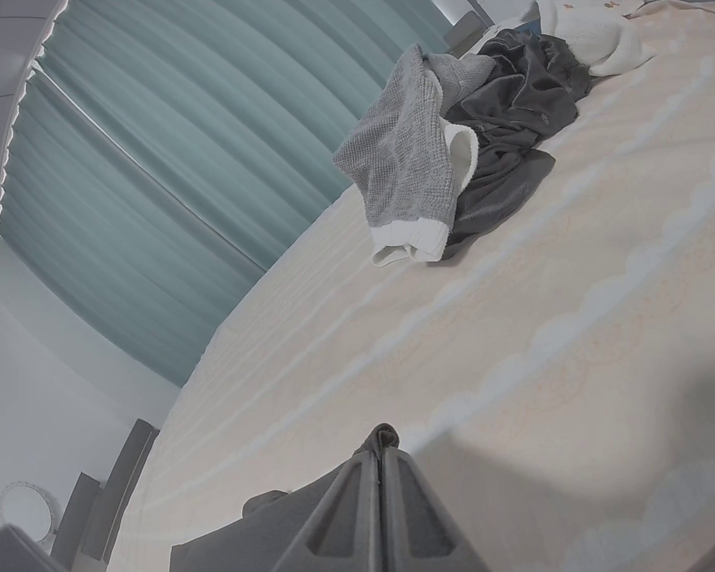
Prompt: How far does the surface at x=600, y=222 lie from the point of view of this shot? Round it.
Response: Estimated at 11 centimetres.

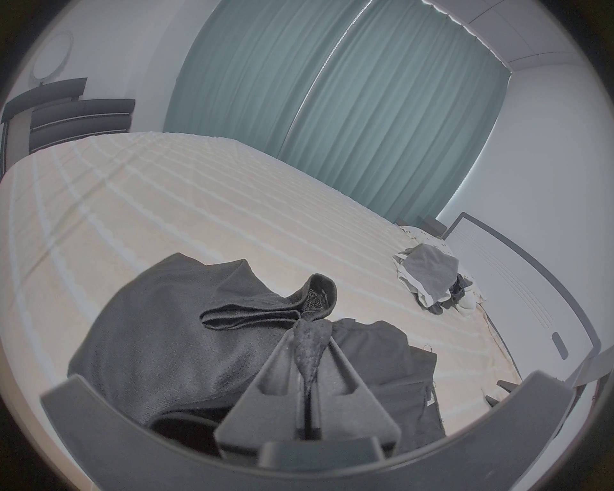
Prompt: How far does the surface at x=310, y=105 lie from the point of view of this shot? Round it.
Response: Estimated at 121 centimetres.

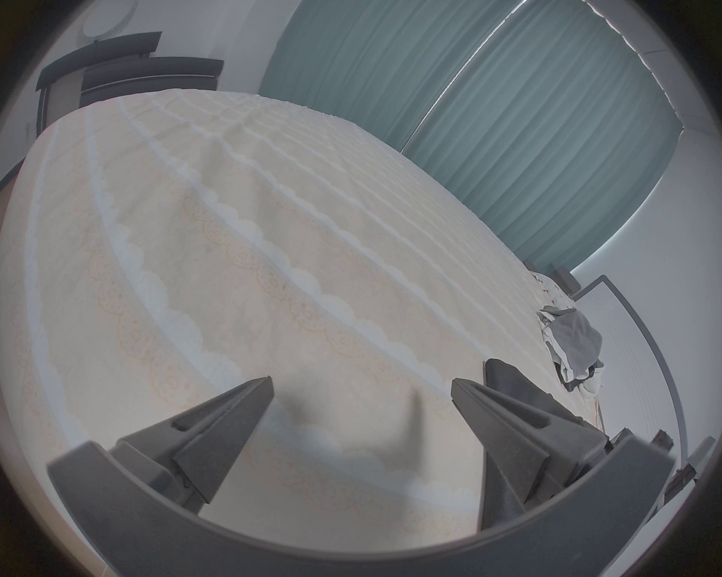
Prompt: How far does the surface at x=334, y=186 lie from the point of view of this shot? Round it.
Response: Estimated at 24 centimetres.

